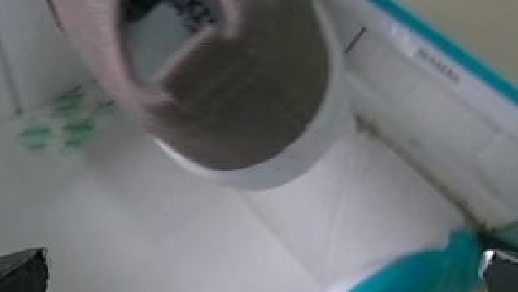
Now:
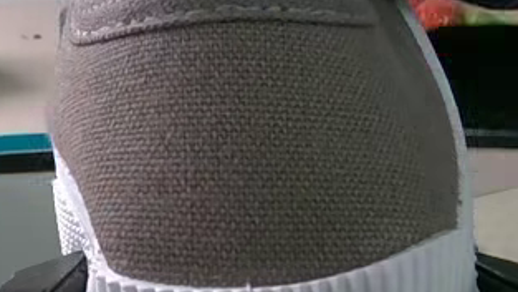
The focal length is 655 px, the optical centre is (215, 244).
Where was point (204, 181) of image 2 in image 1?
moved
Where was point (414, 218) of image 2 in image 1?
moved
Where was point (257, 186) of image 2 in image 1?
moved
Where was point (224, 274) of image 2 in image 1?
moved
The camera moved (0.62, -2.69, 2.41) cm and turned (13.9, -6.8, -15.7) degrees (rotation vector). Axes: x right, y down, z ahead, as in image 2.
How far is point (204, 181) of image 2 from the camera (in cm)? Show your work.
In image 1: it moved, so can't triangulate
Depth ≈ 6.9 cm
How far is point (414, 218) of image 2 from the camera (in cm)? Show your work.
In image 1: it moved, so can't triangulate
Depth ≈ 7.3 cm
